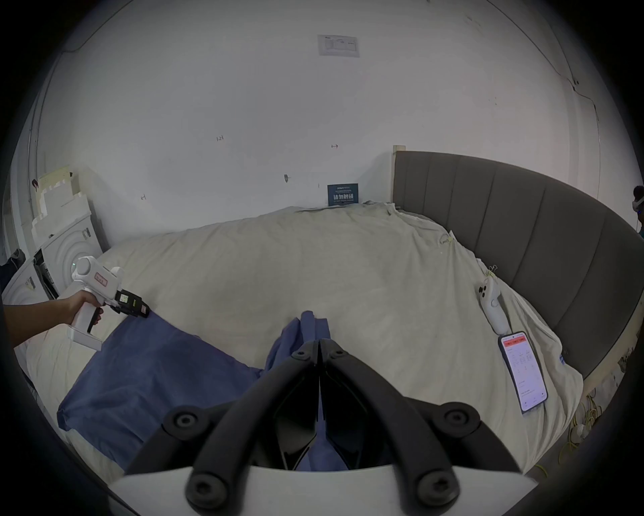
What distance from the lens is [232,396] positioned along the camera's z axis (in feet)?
0.657

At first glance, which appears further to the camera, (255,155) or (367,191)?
(367,191)

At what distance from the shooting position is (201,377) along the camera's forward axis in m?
0.221

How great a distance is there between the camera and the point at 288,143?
0.866 metres

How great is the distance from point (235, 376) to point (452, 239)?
651 mm

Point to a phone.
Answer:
[522, 370]

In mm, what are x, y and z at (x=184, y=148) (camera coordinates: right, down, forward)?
(-769, -612, 760)

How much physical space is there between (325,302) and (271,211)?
0.797 meters

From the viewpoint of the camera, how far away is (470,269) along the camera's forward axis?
1.289 ft

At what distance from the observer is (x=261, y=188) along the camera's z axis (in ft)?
3.154

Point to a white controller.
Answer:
(494, 307)

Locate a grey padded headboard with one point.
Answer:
(522,227)

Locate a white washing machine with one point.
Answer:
(59, 257)

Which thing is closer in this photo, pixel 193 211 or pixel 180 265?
pixel 180 265

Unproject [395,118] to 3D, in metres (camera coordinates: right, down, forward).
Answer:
(0.414, -0.795, 0.841)

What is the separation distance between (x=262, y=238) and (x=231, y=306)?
34.7cm

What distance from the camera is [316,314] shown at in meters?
0.354

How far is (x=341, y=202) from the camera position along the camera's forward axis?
3.482 feet

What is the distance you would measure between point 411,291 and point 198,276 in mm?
560

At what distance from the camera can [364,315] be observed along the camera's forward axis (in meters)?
0.341
